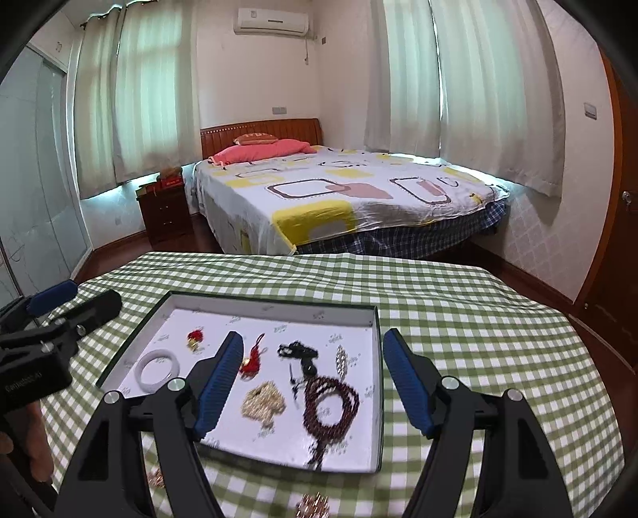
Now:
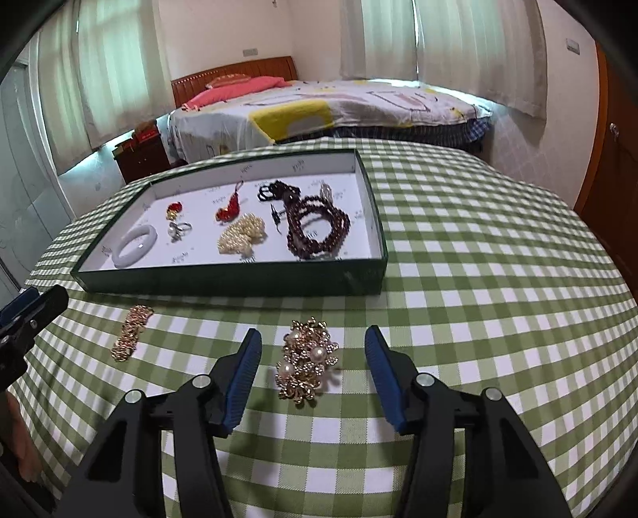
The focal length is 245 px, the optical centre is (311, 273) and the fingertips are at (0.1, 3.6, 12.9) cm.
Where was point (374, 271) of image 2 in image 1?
[369, 473]
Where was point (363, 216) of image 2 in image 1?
[371, 396]
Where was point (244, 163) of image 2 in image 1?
[266, 303]
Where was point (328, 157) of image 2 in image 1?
[348, 312]
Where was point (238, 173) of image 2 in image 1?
[259, 310]
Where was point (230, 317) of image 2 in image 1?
[254, 479]
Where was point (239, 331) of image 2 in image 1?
[261, 492]
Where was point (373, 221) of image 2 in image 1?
[378, 414]
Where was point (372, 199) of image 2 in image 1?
[381, 385]
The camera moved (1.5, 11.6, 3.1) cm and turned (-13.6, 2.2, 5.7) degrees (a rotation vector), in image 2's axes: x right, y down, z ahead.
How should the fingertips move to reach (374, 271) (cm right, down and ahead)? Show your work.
Match in image 1: (369, 473)
Lens distortion: too large to triangulate
Depth ≈ 14.1 cm
Right of the camera = (x − centre x) × depth / focal length = (374 − 311) × 14.1 / 245 = 3.6 cm
Down from the camera = (y − centre y) × depth / focal length = (271 − 273) × 14.1 / 245 = -0.1 cm
From the fingertips = (right, down, depth) − fingertips = (3.6, -0.1, 14.1) − (0.1, 3.6, 12.9) = (3.5, -3.7, 1.2) cm
Is that point where the fingertips would close? no
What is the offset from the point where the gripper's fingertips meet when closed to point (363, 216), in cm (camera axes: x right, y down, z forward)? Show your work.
Match in image 1: (371, 396)
Lens distortion: too large to triangulate
Depth ≈ 22.1 cm
Right of the camera ≈ 4.8 cm
Down from the camera ≈ -5.4 cm
From the fingertips = (right, down, depth) − fingertips = (4.8, -5.4, 22.1) − (0.1, 3.6, 12.9) = (4.7, -9.0, 9.2) cm
Is that point where the fingertips would close? no
